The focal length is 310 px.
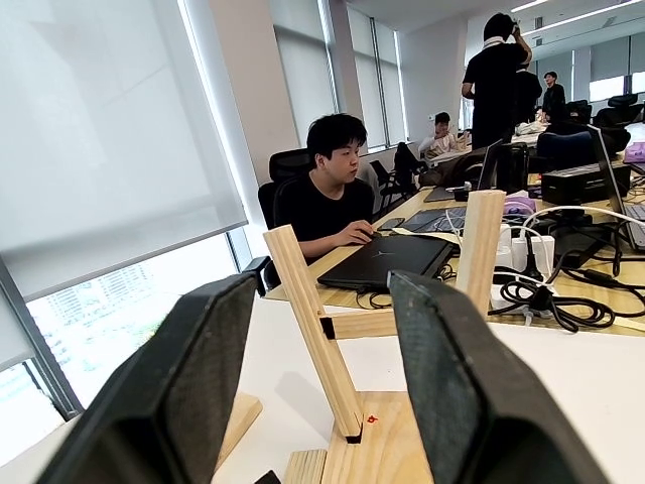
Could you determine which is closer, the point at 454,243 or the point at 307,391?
the point at 307,391

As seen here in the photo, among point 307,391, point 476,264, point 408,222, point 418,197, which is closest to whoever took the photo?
point 476,264

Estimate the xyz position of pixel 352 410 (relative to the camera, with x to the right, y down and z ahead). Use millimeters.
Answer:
(30, 146, 298)

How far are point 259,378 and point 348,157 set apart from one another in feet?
2.997

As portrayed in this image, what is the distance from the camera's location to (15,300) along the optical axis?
3.491 feet

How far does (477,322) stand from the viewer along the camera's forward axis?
0.067 meters

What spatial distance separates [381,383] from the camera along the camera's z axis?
39.1 centimetres

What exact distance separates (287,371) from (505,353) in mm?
427

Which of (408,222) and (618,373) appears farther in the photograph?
(408,222)

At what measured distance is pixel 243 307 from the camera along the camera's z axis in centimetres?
8.9

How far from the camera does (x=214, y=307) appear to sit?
71 mm

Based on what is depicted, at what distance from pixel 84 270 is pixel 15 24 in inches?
37.13

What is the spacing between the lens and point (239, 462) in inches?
12.86

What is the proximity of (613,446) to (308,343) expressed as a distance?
0.920 feet

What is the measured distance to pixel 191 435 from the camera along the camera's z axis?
0.061 m

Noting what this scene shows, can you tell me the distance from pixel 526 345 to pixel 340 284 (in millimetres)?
383

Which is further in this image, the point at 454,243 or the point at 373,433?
the point at 454,243

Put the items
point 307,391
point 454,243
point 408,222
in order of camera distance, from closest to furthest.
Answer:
point 307,391, point 454,243, point 408,222

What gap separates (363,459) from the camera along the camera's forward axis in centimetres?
27.4

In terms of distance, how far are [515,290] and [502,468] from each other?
1.627 ft

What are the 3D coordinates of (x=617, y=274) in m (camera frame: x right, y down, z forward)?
(0.511, 0.025, 0.527)

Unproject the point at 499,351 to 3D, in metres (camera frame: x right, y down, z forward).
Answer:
(0.036, 0.018, 0.061)

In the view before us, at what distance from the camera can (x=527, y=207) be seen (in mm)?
895
